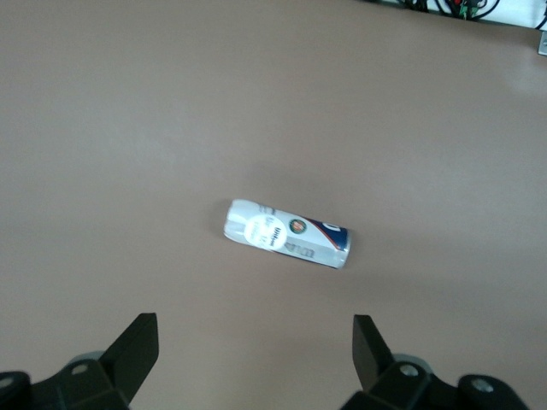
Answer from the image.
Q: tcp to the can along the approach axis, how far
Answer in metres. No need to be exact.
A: Approx. 0.40 m.
